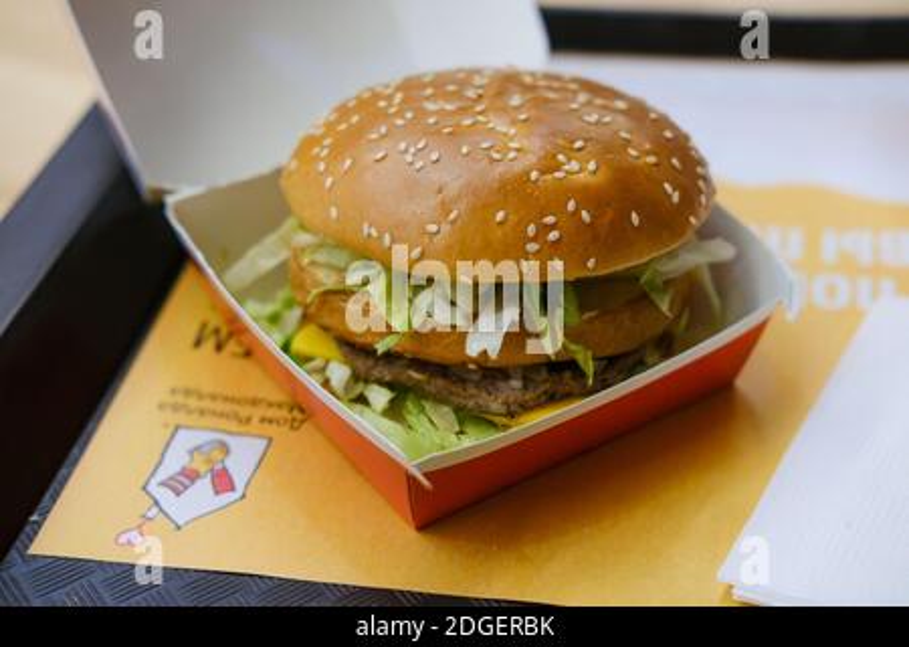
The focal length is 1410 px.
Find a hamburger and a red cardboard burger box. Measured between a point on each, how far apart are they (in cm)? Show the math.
Hamburger: at (489, 235), depth ≈ 31.9 cm
Red cardboard burger box: at (520, 445), depth ≈ 32.2 cm
Offset in the image plane ≈ 4.8 cm
Depth offset = 32.2 − 31.9 = 0.3 cm
Total distance = √(offset in the image plane² + depth offset²) = √(4.8² + 0.3²) = 4.8 cm
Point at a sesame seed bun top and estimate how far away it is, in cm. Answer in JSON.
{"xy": [499, 170], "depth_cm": 32.4}
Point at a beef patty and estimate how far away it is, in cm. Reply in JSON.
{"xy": [493, 379], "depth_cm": 33.6}
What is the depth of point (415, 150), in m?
0.33
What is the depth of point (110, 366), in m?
0.38
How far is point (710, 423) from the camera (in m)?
0.36
